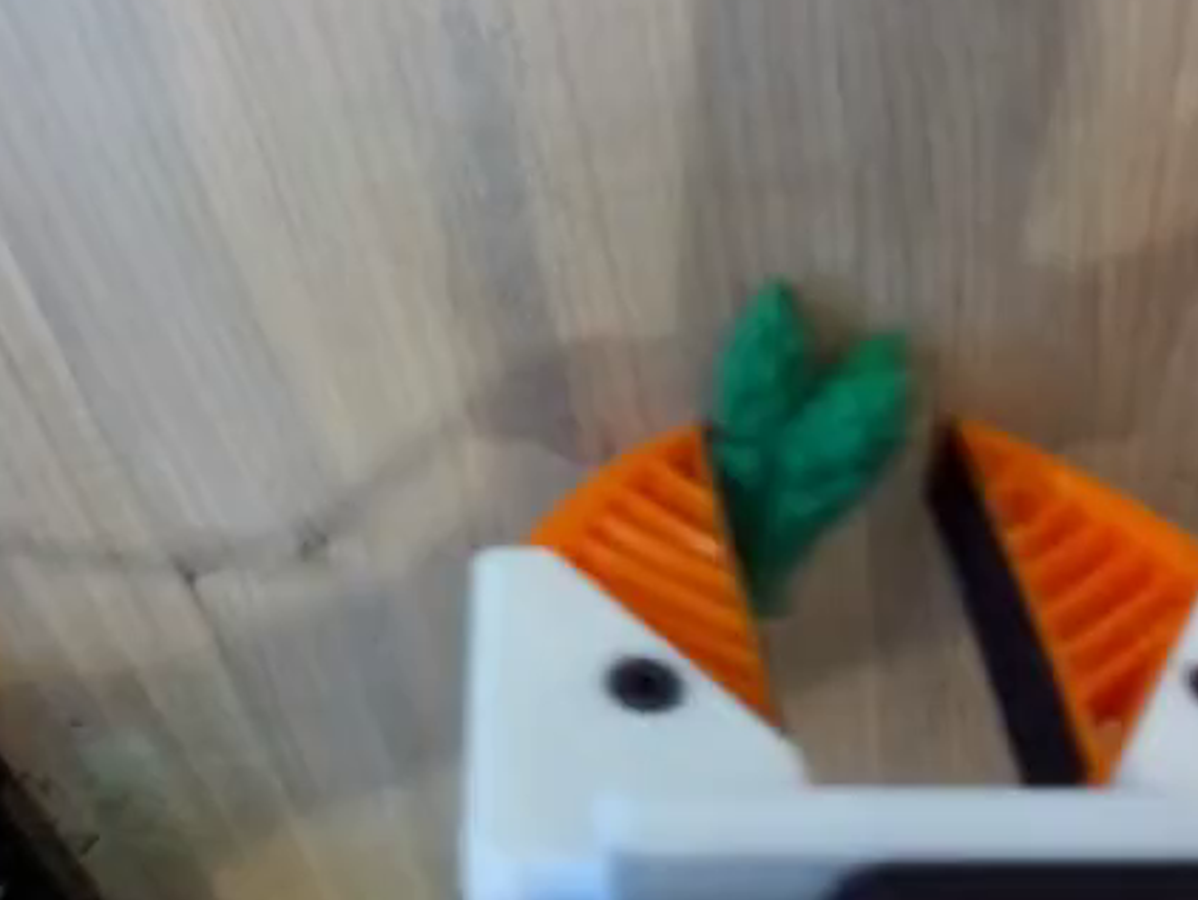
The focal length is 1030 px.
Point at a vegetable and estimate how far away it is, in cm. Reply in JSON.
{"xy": [801, 435], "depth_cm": 18.4}
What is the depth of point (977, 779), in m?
0.246
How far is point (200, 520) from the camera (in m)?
0.202
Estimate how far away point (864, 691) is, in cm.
22.9
